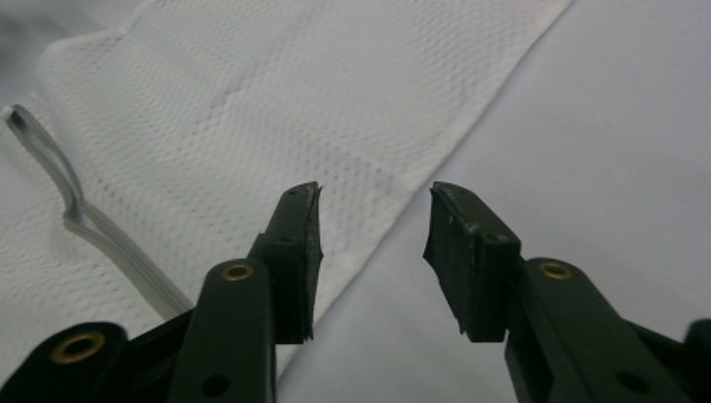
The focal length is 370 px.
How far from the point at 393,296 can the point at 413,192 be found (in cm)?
5.2

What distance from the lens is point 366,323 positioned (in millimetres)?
160

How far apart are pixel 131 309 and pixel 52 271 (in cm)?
6.7

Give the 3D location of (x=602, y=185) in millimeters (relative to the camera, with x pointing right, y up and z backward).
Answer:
(116, 8, -168)

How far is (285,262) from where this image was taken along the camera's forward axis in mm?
76

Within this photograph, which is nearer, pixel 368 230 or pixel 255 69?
pixel 368 230

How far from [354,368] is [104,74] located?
279 millimetres

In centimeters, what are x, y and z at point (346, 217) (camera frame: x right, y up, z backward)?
(-0.4, -0.8, -18.4)

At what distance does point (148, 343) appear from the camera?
0.063 metres

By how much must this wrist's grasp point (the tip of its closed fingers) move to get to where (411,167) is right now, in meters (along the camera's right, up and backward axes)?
(0.021, 0.026, -0.077)

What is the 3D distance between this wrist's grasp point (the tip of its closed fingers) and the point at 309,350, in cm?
8.0

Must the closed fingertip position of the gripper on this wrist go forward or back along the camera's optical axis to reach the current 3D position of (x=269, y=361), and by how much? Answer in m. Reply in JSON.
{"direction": "back", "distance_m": 0.061}

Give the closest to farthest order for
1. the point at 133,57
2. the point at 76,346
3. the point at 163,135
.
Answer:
1. the point at 76,346
2. the point at 163,135
3. the point at 133,57

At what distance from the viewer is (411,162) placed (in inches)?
7.49

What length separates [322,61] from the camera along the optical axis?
0.782ft

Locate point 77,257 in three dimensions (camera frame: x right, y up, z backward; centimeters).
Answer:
(-15.7, -3.2, -20.6)

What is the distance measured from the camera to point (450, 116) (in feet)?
0.655

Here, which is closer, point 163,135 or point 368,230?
point 368,230

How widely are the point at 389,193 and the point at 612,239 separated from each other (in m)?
0.100

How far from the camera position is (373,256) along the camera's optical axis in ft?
0.568

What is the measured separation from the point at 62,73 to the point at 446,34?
27.4cm

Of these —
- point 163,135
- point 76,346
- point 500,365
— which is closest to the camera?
point 76,346

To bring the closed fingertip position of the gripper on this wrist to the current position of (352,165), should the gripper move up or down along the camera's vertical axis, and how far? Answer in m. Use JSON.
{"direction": "up", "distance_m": 0.028}

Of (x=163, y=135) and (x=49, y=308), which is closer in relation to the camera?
(x=49, y=308)

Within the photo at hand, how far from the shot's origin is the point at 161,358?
0.064 metres

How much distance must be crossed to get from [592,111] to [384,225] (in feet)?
0.403

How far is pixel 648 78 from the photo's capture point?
0.189m
